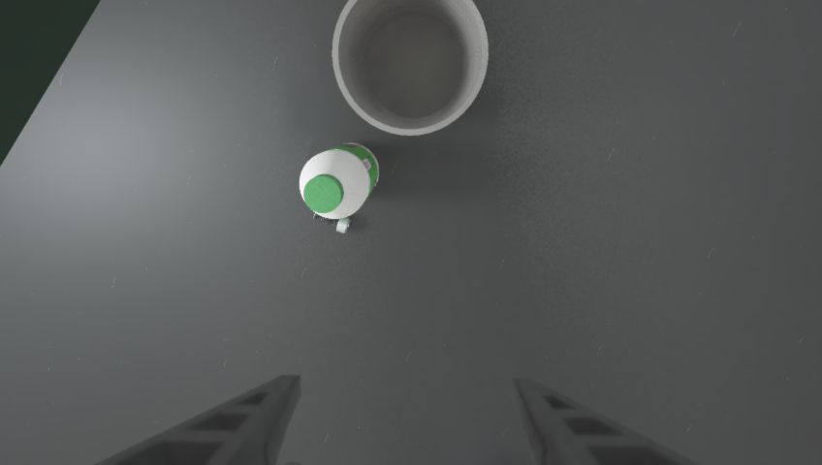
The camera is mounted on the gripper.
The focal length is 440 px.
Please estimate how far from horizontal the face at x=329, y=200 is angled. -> Approximately 0°
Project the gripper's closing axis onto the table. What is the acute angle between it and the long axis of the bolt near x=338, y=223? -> Approximately 20°
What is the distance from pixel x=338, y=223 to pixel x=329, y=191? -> Approximately 5.5 in
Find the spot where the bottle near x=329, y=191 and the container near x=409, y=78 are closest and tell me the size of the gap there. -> Approximately 1.4 in
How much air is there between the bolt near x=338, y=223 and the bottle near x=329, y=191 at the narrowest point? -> Approximately 0.8 in
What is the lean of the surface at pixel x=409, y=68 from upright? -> Approximately 90°
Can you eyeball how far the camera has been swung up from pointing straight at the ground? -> Approximately 16°
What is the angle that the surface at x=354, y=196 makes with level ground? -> Approximately 59°
